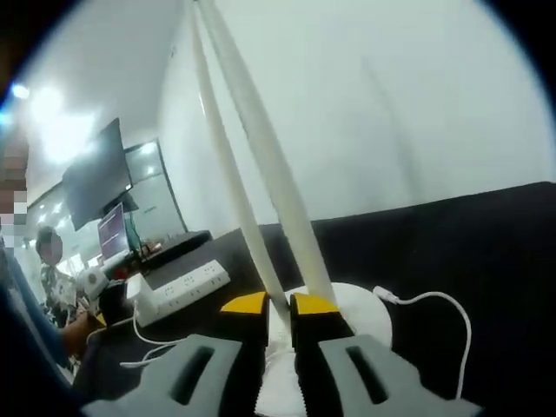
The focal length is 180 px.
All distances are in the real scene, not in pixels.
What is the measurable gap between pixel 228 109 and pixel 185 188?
1.285m

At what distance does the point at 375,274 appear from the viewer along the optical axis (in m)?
0.175

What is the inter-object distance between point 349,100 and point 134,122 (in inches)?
109.85

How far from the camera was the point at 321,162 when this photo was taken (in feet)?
1.429

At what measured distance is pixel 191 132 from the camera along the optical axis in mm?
1102

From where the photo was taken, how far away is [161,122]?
6.001 ft

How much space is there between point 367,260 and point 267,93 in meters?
0.507

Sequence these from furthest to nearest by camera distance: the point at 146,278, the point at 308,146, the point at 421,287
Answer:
the point at 146,278, the point at 308,146, the point at 421,287

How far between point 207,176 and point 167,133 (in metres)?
1.202

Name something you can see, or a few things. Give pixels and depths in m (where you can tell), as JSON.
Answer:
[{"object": "thin cord", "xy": [435, 294]}, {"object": "power strip", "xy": [178, 287], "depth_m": 0.271}]

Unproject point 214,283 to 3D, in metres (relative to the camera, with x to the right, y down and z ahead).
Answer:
(-0.112, 0.125, 0.286)

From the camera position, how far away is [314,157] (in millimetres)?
447

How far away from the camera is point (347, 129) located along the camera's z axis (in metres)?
0.347

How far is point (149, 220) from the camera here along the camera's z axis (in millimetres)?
2265

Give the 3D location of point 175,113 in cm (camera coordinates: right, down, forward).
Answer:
(-91.0, -85.8, 127.1)

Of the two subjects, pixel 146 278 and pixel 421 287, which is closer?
pixel 421 287

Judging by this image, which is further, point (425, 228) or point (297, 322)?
point (425, 228)

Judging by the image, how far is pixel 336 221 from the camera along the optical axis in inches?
16.66
